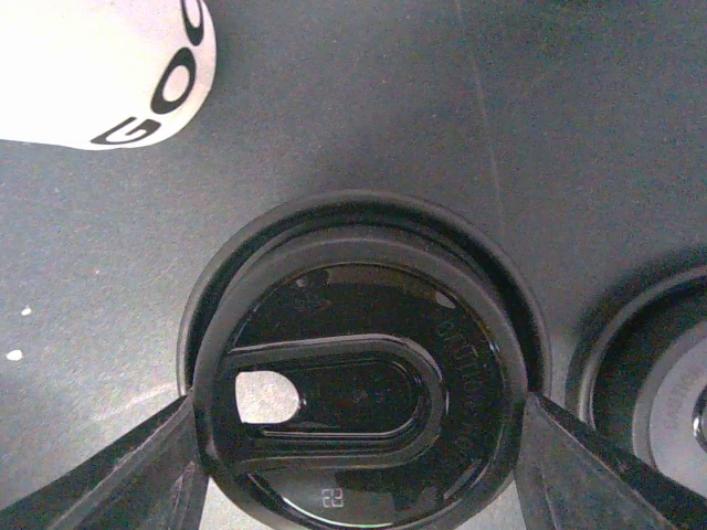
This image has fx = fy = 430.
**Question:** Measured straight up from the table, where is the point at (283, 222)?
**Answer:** 4.8 centimetres

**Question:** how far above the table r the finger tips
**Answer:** 5.1 centimetres

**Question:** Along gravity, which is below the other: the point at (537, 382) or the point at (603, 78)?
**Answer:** the point at (603, 78)

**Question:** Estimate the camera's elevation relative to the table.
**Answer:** 14.2 centimetres

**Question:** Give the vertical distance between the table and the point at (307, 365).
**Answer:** 5.8 centimetres

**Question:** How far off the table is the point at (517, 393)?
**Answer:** 5.6 centimetres

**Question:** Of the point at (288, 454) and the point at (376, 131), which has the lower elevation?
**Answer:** the point at (376, 131)

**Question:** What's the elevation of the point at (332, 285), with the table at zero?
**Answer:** 5.8 centimetres

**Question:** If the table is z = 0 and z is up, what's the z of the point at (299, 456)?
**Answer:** 5.9 centimetres

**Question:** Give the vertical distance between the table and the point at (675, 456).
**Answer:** 2.0 centimetres

